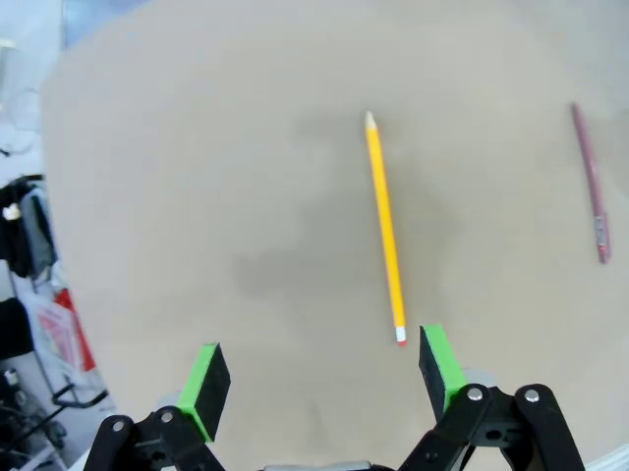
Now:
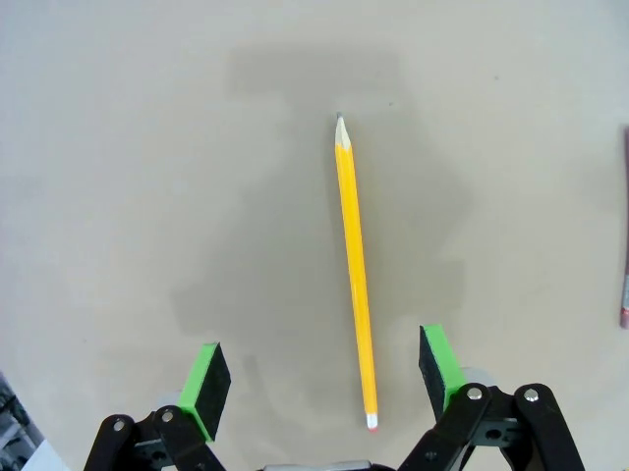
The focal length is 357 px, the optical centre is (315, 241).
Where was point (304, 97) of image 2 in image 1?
[344, 100]
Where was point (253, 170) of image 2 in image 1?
[314, 145]
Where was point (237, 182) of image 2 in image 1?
[304, 153]
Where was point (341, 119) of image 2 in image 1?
[368, 111]
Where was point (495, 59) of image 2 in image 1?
[463, 68]
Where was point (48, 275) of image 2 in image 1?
[153, 229]
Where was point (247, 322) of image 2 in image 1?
[309, 252]
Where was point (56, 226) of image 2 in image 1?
[166, 190]
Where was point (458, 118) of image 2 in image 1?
[442, 107]
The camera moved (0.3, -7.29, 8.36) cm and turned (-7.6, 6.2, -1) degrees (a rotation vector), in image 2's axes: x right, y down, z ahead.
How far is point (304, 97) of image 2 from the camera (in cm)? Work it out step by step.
In image 1: (344, 100)
Lens distortion: too large to triangulate
Depth by eye ≈ 15.5 cm
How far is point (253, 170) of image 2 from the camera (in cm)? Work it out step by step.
In image 1: (314, 145)
Lens distortion: small
Corrected for the turn = (314, 145) rotated by (7.6, -6.2, 1) degrees = (276, 91)
Disparity in y = 91 − 170 = -79 px
Pixels from centre = 91 − 241 = -150 px
Depth = (focal length × move down − pixels from centre × move ahead) ÷ disparity = (357 × (-7.29) − (-150) × 8.36) ÷ (-79) = (-2602.53 − (-1254)) ÷ (-79) = -1348.53 ÷ (-79) = 17.1 cm
